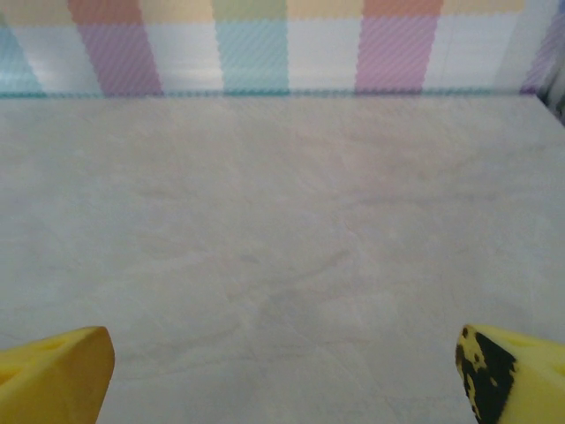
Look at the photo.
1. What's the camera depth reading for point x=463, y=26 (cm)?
Approx. 40.0 cm.
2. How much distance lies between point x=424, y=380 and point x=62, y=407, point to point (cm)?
Approx. 18.4 cm.
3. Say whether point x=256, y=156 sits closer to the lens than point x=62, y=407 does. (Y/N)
N.
